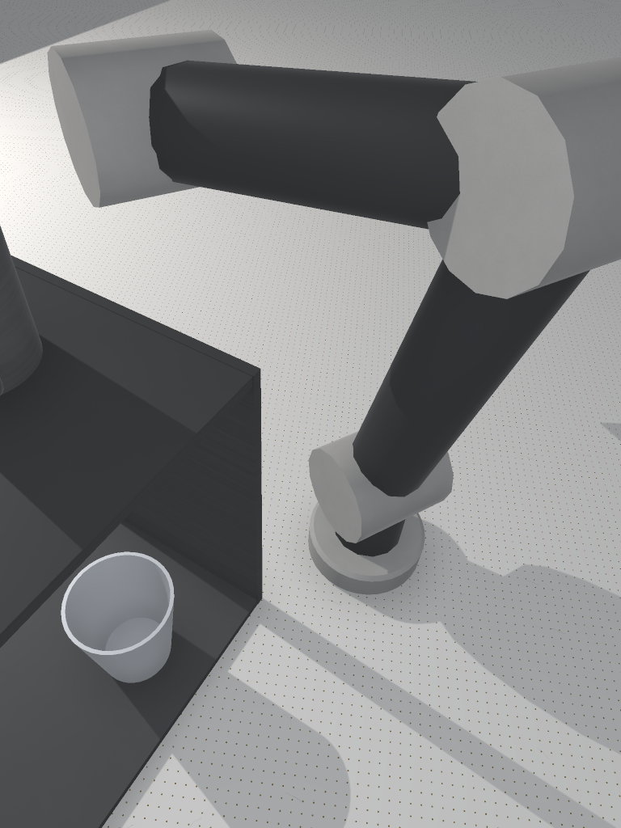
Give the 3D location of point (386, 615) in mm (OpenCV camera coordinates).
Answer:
(74, 197, 592)

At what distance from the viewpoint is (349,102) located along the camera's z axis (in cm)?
29.3

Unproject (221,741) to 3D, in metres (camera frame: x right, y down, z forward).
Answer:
(-0.075, 0.274, 0.509)

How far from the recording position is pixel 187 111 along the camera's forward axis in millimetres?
334

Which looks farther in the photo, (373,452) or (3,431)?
(373,452)

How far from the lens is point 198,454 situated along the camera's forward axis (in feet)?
1.53

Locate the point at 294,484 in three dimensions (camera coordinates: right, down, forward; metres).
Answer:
(-0.018, 0.081, 0.693)

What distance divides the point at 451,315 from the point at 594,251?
0.09 m

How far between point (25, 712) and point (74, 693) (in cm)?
4.0

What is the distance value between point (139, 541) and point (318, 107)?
0.47m

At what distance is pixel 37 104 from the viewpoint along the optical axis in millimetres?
1377

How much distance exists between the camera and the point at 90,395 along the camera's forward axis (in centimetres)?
35.1

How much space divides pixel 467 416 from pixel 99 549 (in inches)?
15.93

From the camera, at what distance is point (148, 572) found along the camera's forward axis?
51.8 centimetres

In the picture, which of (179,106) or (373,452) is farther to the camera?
(373,452)

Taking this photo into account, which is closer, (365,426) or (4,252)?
(4,252)

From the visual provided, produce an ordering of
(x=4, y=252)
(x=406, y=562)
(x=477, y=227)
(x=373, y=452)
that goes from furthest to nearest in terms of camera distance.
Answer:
1. (x=406, y=562)
2. (x=373, y=452)
3. (x=4, y=252)
4. (x=477, y=227)

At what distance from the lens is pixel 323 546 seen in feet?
1.97

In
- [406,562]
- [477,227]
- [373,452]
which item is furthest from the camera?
[406,562]

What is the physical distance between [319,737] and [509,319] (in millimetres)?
392

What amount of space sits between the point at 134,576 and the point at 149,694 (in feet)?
0.34

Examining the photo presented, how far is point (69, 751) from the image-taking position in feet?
1.61

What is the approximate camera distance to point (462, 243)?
0.29 meters
